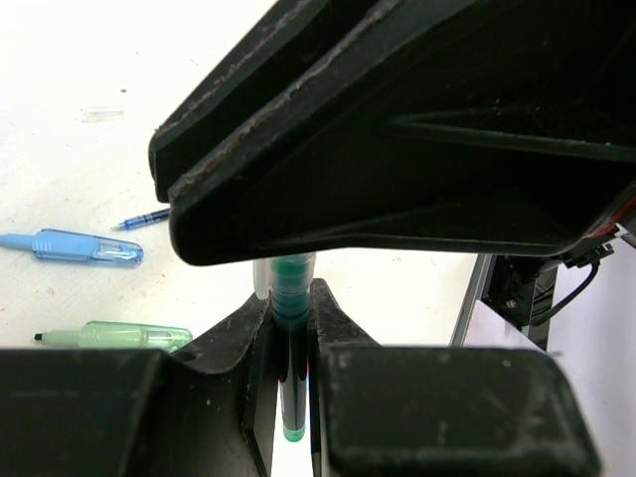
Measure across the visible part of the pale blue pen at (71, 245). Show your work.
True size ≈ 2.5 cm
Edge pixels: (70, 261), (73, 233)
Apparent size = √((73 − 70)² + (261 − 233)²) = 28 px
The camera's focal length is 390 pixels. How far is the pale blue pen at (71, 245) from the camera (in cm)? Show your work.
Distance = focal length × true size ÷ apparent size = 390 × 2.5 ÷ 28 = 34.8 cm
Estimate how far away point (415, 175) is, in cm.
7.2
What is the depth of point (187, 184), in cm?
6.8
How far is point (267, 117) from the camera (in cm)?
6.3
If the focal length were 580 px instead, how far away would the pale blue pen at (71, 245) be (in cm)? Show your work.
Distance = focal length × true size ÷ apparent size = 580 × 2.5 ÷ 28 = 51.8 cm
